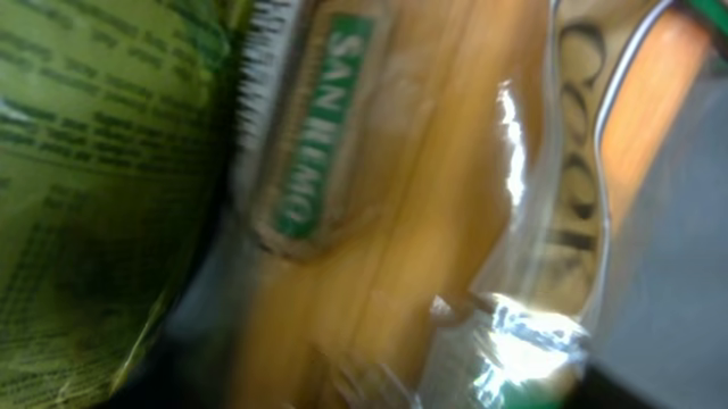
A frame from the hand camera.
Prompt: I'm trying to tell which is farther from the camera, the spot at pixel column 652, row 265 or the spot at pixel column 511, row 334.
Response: spot at pixel column 652, row 265

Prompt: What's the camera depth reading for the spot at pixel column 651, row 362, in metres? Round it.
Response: 0.13

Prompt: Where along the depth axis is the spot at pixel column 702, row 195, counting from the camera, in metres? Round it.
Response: 0.12

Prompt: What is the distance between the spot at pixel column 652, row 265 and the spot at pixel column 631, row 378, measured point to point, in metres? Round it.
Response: 0.04

